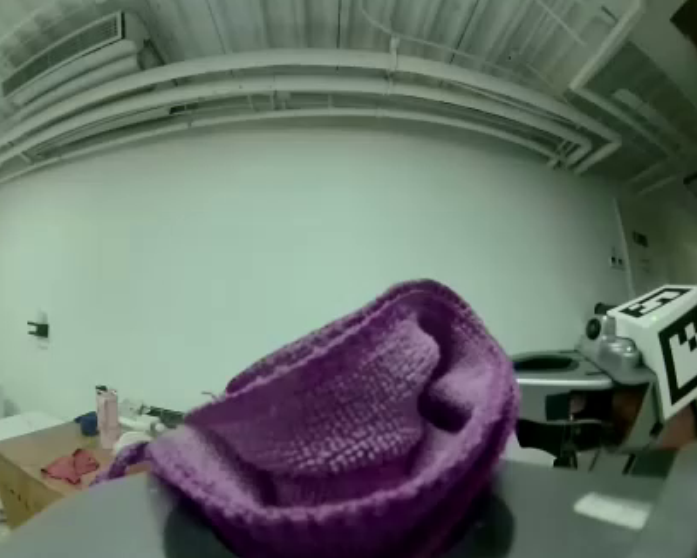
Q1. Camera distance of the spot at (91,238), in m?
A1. 1.29

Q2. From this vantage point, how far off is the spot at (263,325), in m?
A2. 1.28

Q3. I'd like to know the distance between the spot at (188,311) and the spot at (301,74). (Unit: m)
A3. 1.49

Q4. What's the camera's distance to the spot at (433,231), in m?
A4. 1.50

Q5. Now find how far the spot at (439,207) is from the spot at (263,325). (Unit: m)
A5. 1.24

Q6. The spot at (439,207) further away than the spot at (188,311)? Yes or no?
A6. Yes.

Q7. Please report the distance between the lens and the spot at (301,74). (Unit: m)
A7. 1.26

